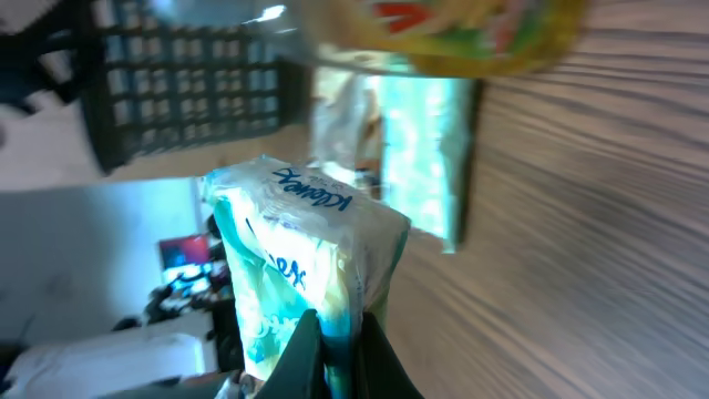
quick q: the point at x=526, y=355 farther from cam than the point at x=306, y=366? (Y/N)
Y

quick q: the point at x=62, y=216 farther from cam than the point at x=117, y=91? (Y/N)
Y

quick q: the point at x=38, y=370 farther from cam than the point at x=224, y=135? (Y/N)
N

